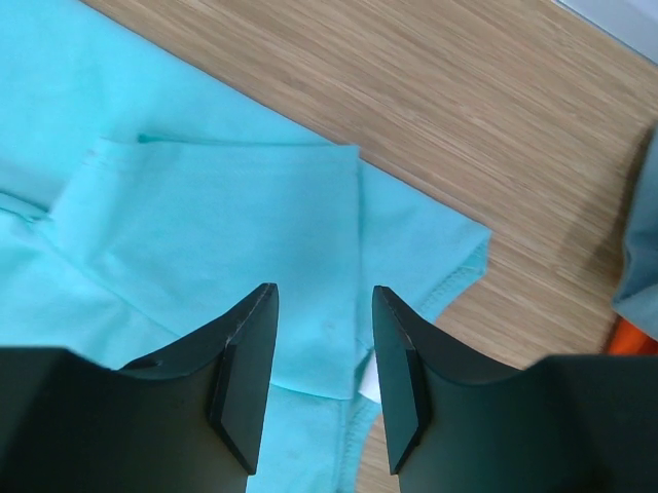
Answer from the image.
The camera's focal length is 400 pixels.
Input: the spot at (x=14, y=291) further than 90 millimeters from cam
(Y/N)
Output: Y
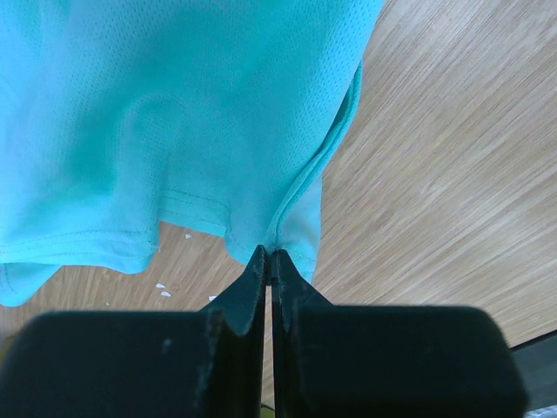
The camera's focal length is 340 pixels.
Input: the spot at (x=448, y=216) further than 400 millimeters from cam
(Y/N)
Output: N
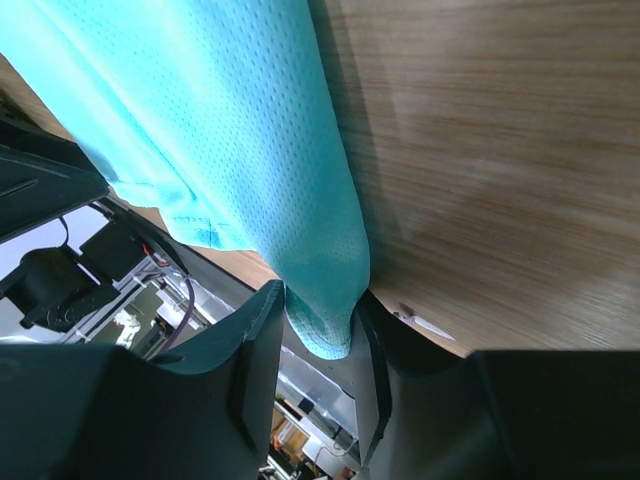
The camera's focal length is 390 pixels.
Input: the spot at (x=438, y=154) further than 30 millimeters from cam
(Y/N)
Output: Y
